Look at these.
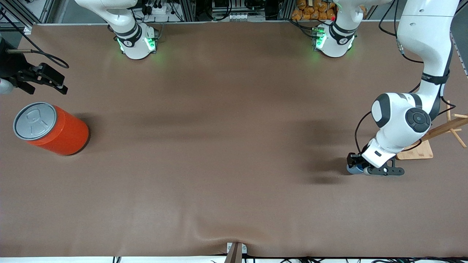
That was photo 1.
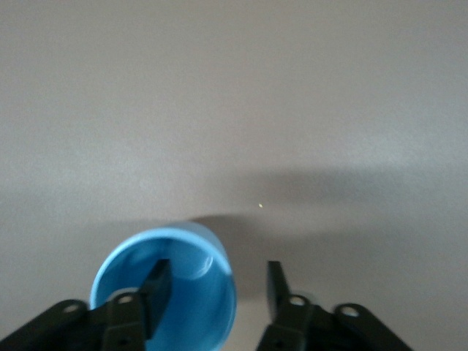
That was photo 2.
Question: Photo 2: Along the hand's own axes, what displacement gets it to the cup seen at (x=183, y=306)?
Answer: left by 3.0 cm, down by 4.0 cm, forward by 4.8 cm

